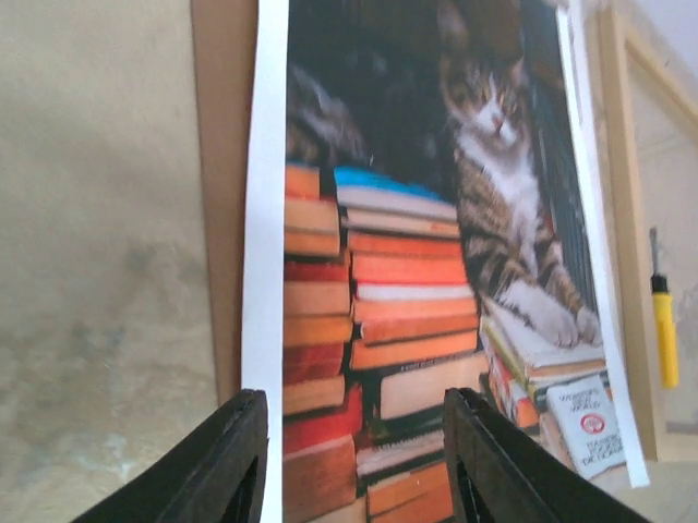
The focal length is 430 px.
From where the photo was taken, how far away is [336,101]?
8.24 inches

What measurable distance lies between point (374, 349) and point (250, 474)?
109 mm

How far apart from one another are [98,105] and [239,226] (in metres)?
0.064

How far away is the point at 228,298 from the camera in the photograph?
0.530 feet

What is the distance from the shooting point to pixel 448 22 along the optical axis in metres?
0.279

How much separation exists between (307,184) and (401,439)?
124mm

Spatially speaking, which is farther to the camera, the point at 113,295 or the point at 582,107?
the point at 582,107

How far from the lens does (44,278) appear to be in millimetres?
130

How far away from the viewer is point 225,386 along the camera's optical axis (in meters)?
0.155

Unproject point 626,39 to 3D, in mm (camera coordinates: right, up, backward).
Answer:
(299, 242, -456)

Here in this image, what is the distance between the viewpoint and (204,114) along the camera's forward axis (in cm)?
16.9

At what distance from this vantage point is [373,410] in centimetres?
18.9

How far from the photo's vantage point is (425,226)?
23.0cm

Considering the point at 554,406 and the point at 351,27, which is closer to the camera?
the point at 351,27

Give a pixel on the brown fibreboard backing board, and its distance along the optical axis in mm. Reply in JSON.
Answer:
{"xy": [224, 163], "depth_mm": 170}

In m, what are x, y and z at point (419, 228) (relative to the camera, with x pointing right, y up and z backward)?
(0.037, 0.018, -0.227)

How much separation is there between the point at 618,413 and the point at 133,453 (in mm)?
326

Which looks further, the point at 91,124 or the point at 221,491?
the point at 91,124
